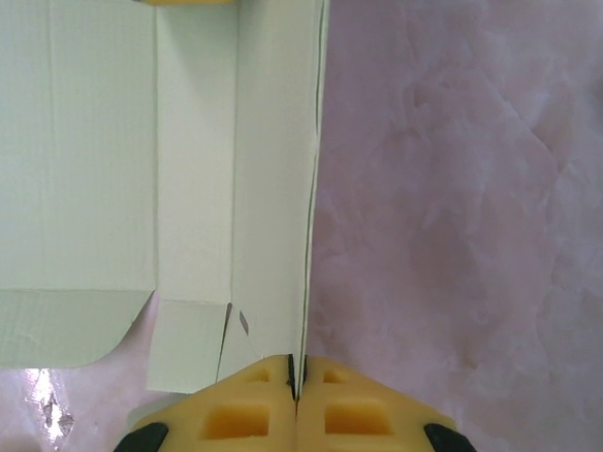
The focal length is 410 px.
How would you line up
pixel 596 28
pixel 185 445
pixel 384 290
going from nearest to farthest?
pixel 185 445
pixel 384 290
pixel 596 28

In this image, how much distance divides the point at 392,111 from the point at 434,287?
0.102 meters

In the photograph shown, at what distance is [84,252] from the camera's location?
0.202m

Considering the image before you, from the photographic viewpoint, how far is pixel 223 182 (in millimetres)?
207

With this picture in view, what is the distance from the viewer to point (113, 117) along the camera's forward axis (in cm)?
19.8

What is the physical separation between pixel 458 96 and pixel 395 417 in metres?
0.216

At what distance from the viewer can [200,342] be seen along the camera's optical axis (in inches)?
7.99

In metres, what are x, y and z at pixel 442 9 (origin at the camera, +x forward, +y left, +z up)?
(0.237, -0.083, 0.127)

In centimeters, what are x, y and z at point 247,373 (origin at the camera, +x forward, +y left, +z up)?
(8.1, 1.1, -2.9)

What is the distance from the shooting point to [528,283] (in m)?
0.241

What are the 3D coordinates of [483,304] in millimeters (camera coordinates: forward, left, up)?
(236, -106, -46)

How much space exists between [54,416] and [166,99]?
0.550ft

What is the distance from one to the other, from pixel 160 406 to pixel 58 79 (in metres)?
0.170

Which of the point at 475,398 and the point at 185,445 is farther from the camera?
the point at 475,398

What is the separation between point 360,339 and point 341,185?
0.281 ft

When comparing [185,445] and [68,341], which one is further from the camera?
[68,341]

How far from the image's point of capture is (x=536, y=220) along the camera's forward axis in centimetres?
24.3

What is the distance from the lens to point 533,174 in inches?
9.58

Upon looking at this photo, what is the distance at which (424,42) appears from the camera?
235 millimetres

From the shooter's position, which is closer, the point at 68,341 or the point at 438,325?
the point at 68,341

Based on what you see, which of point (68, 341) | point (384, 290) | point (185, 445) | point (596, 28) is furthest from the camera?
point (596, 28)

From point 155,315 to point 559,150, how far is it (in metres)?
0.252

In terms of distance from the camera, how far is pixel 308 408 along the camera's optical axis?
2.74 inches
